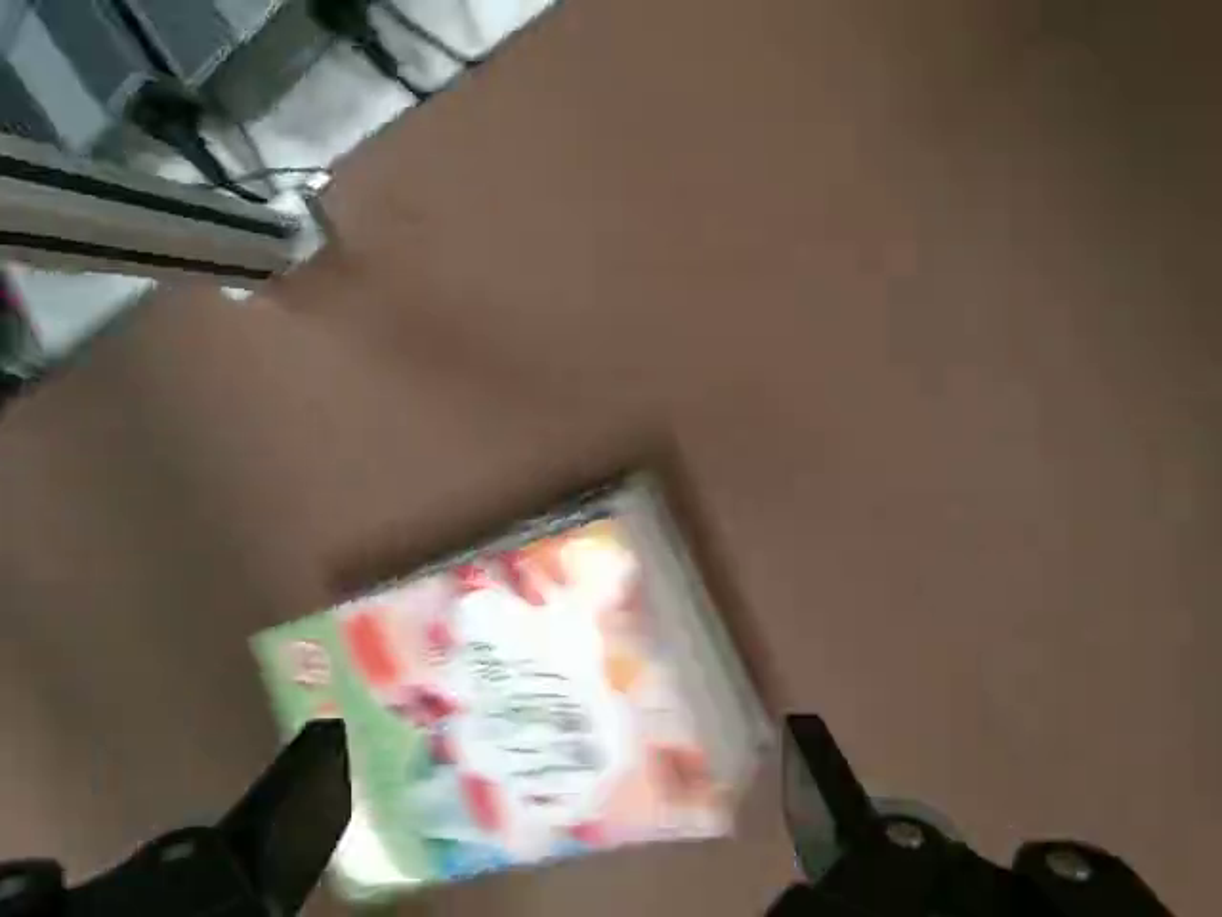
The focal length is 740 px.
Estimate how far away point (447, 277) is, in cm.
43.8
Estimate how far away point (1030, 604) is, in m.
0.388
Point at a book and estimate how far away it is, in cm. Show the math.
Location: (545, 698)
Edges: (452, 555), (572, 855)
Size in the image = √((572 − 452)² + (855 − 555)²) = 323 px
Actual size ≈ 18.0 cm
Distance = focal length × actual size / size in the image = 740 × 18.0 / 323 = 41.2 cm
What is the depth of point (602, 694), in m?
0.394
